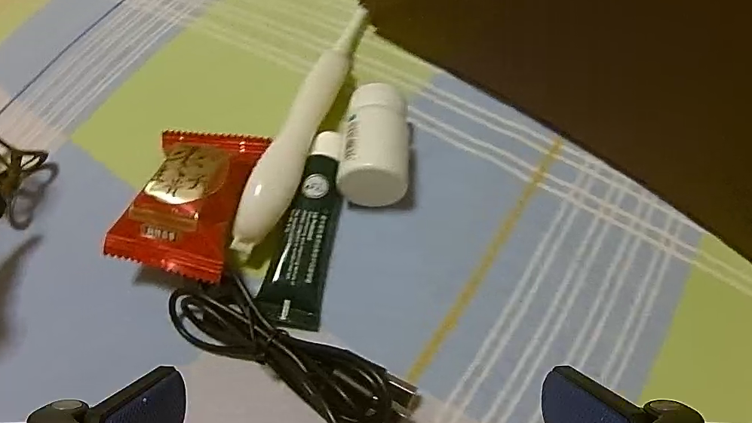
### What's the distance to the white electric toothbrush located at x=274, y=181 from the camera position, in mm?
211

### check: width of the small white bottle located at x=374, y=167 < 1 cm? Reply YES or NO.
NO.

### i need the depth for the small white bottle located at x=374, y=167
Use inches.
8

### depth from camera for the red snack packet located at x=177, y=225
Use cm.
20

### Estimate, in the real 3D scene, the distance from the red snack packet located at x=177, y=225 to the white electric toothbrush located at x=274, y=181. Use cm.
4

